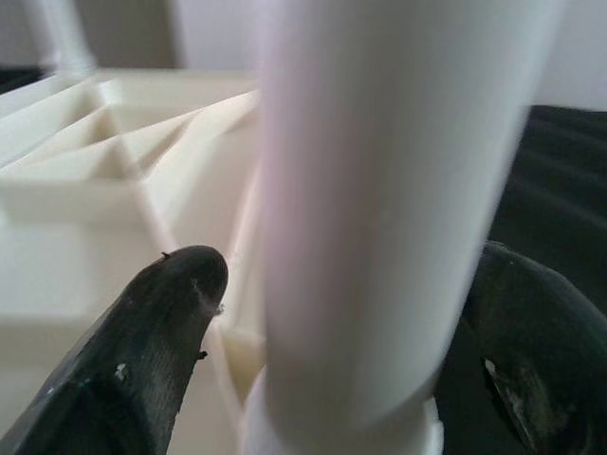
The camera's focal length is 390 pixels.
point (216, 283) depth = 93mm.
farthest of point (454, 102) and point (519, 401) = Point (519, 401).
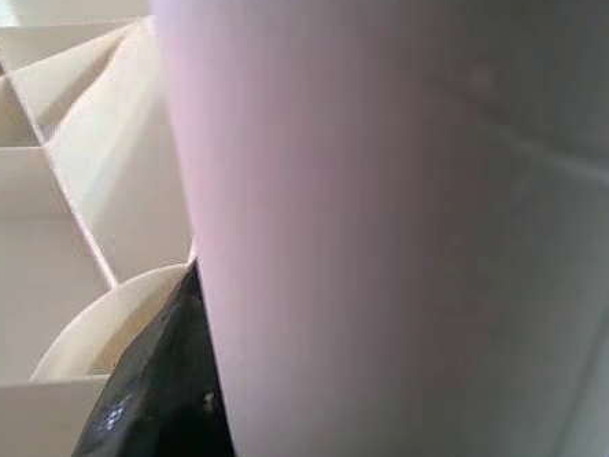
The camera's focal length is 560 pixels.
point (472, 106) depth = 40mm.
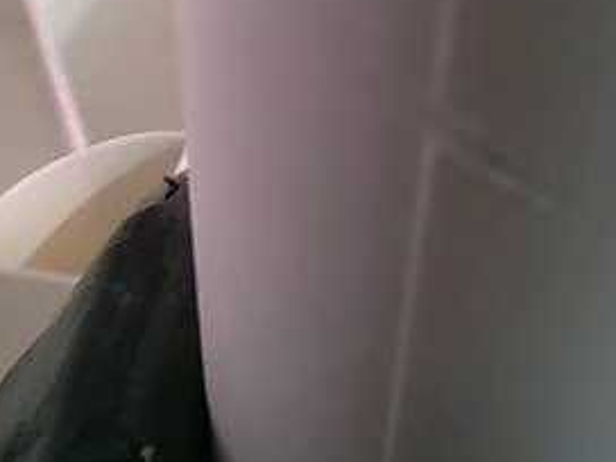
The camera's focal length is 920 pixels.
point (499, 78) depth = 46mm.
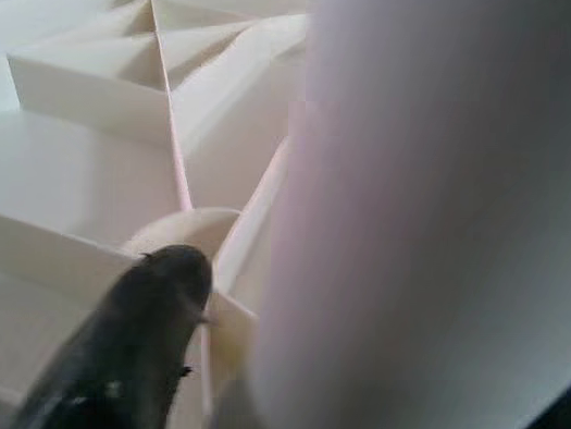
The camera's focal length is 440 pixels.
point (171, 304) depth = 73mm.
